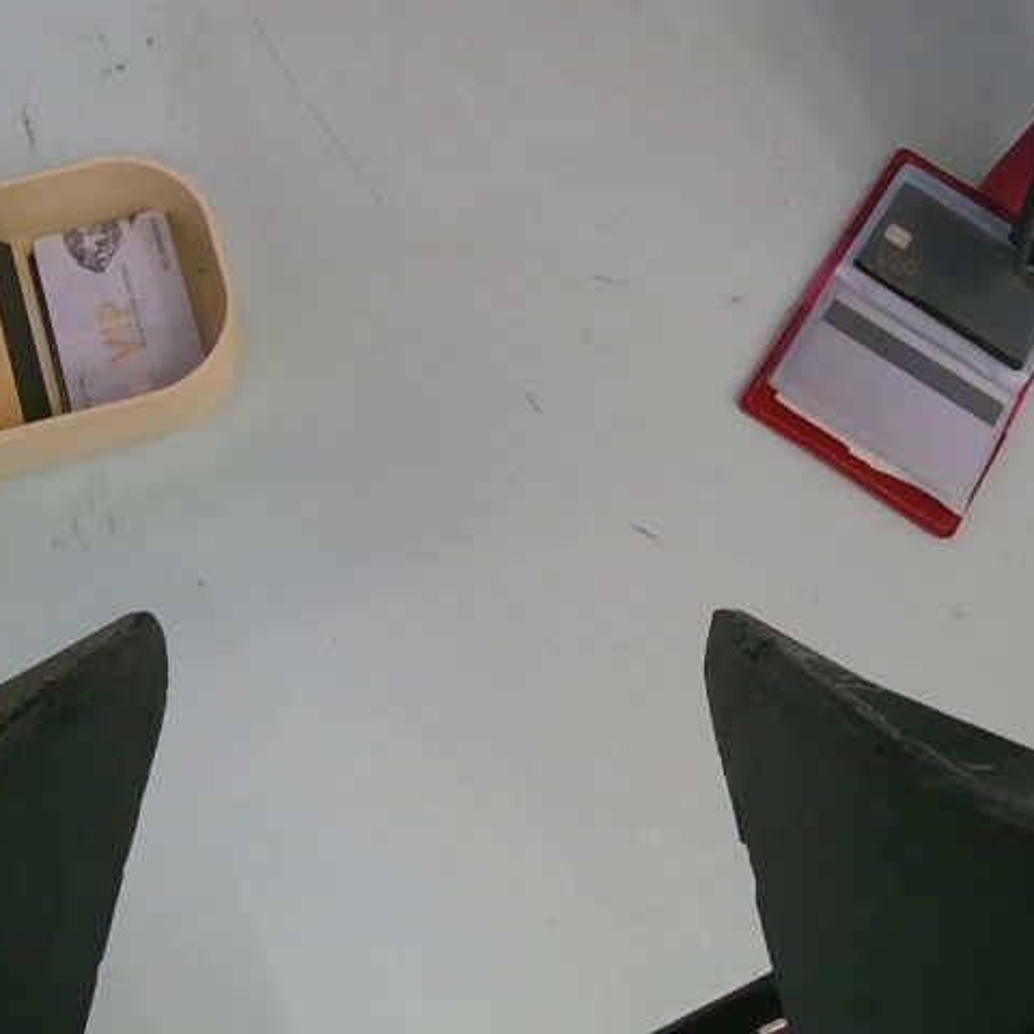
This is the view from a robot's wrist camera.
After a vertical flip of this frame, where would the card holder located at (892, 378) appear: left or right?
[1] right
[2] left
1
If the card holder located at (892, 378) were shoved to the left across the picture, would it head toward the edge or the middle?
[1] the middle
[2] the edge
1
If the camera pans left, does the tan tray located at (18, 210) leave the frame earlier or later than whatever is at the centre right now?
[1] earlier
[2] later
2
